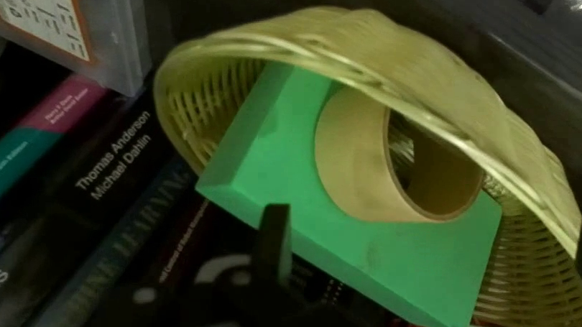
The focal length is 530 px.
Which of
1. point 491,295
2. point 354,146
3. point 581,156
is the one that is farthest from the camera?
point 491,295

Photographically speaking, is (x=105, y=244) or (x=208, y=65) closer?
(x=208, y=65)

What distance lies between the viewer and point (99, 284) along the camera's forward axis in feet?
0.97

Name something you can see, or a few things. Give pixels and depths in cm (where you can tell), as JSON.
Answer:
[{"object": "green block", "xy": [374, 261], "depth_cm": 23.1}, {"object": "pale woven basket", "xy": [440, 70], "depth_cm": 18.8}, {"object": "tan cardboard ring", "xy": [348, 159]}]

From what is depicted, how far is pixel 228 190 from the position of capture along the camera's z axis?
205 millimetres

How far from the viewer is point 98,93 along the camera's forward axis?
33.3cm

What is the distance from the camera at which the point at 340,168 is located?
20.7 centimetres

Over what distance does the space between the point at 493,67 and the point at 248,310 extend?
0.15 meters

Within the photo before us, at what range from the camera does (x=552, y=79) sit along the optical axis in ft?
0.66

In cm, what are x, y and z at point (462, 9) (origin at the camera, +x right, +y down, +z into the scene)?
(6.5, -5.8, 19.5)

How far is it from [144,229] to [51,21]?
12.2 cm

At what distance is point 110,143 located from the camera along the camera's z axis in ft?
1.01

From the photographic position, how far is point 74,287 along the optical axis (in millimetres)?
288

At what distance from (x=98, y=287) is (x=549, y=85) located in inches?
9.71

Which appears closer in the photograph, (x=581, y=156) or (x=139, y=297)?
(x=139, y=297)

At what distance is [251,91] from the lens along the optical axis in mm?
243

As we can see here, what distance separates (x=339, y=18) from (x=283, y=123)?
47 mm

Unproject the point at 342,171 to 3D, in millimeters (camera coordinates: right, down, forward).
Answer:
(21, 3, 207)
